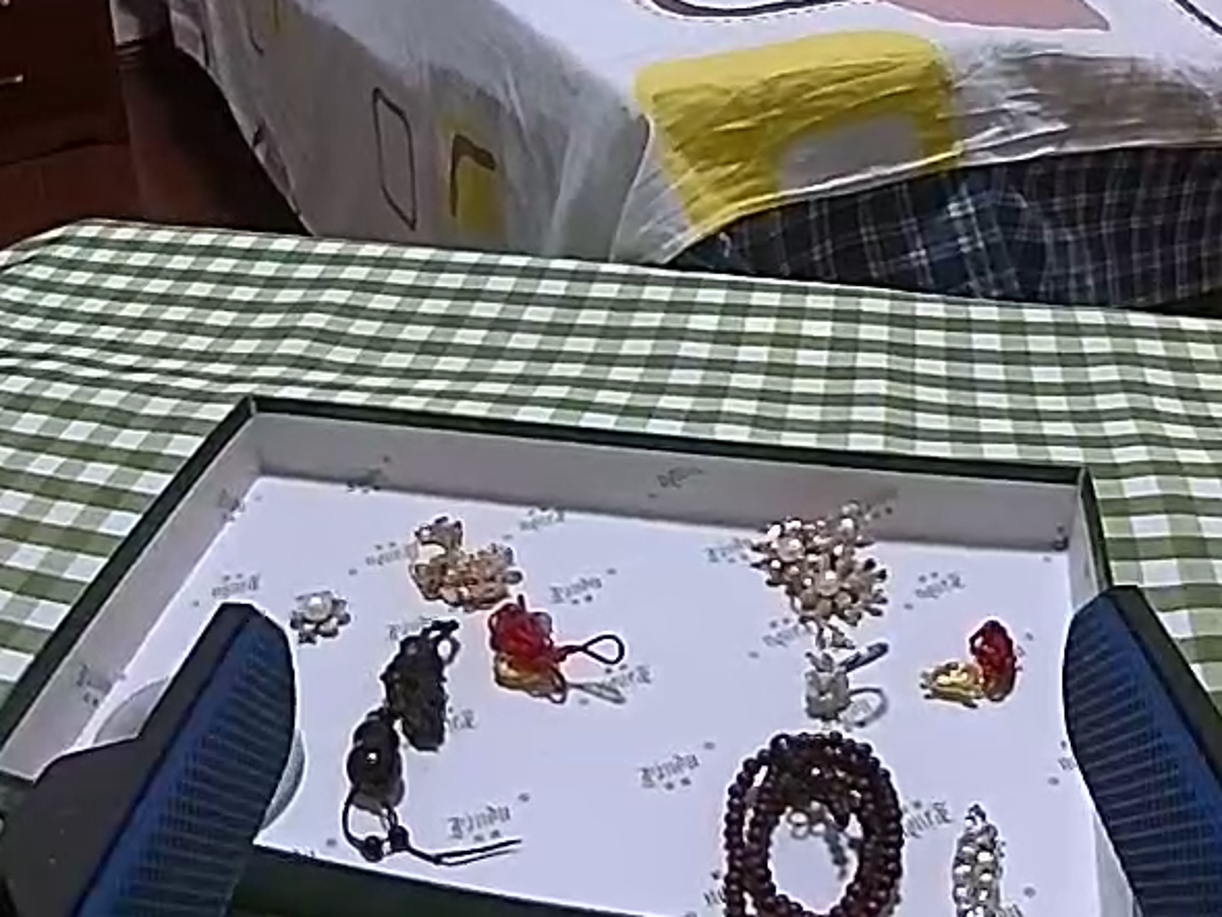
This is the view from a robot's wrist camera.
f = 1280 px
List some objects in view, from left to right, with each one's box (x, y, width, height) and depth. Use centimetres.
- black beaded pendant: [346, 707, 59, 106]; 36.1 cm
- black beaded pendant: [382, 620, 77, 131]; 39.6 cm
- red and gold ornament: [488, 600, 139, 101]; 41.8 cm
- red and gold ornament: [923, 618, 96, 89]; 40.0 cm

